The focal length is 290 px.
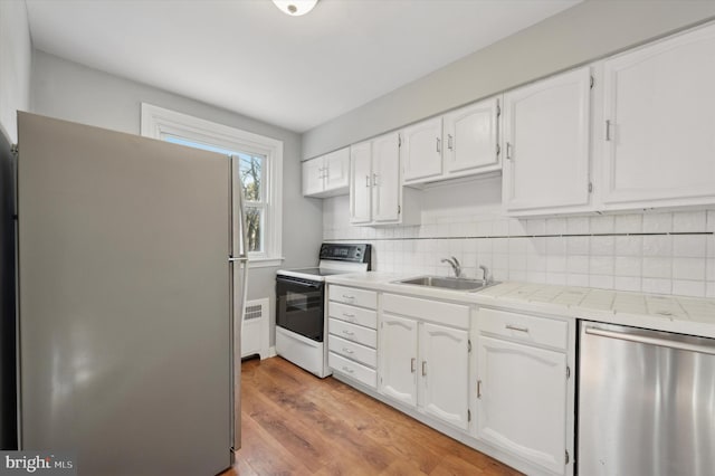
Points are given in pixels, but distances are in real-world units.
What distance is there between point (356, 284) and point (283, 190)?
1562 mm

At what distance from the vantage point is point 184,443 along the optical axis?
135cm

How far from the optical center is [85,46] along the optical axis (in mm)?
1899

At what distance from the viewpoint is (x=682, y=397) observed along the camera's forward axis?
3.69ft

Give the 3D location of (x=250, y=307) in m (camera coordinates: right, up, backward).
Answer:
(-1.09, -0.71, -2.96)

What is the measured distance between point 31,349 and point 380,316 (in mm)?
1748

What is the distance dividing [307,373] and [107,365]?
1802mm

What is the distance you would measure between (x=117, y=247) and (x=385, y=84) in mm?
2153

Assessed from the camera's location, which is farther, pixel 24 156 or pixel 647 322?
pixel 647 322

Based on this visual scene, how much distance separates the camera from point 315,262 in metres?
3.57

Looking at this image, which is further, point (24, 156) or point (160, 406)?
point (160, 406)

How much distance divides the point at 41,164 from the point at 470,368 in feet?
7.04

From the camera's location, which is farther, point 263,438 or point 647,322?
point 263,438

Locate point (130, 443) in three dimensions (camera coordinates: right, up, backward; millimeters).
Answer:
(-938, -846, -1194)

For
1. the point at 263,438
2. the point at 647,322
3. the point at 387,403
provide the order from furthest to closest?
the point at 387,403, the point at 263,438, the point at 647,322

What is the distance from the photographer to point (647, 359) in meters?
1.18

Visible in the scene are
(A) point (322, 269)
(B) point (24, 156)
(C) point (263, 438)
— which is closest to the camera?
(B) point (24, 156)

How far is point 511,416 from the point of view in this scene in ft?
5.02

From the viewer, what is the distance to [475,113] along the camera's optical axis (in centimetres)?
198

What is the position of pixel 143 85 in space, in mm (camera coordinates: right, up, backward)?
(-1739, 1240, -2354)

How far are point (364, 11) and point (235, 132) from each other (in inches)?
70.9

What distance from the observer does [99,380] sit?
3.73ft

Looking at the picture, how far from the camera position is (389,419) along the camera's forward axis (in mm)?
2002
